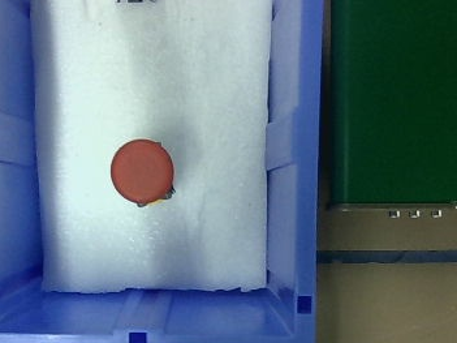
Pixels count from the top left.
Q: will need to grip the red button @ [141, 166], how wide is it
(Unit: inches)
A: 1.5
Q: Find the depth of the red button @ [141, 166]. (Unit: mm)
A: 358
